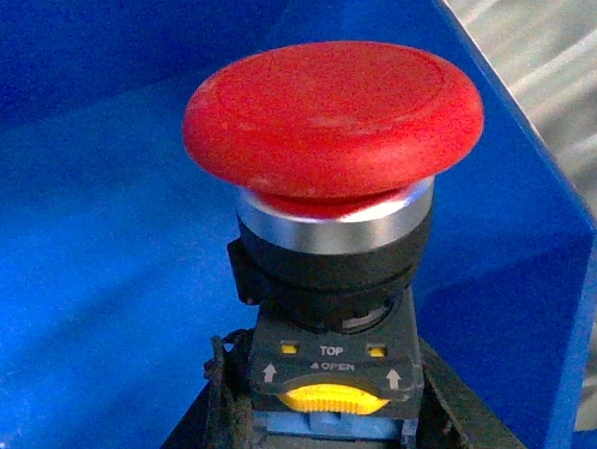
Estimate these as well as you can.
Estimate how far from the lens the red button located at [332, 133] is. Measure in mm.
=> 60 mm
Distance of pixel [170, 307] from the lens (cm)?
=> 30.3 cm
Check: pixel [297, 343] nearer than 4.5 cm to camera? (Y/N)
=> N
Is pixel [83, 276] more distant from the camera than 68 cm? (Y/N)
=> N
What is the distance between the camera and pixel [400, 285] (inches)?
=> 3.0 in
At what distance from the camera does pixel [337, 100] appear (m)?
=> 0.068 m
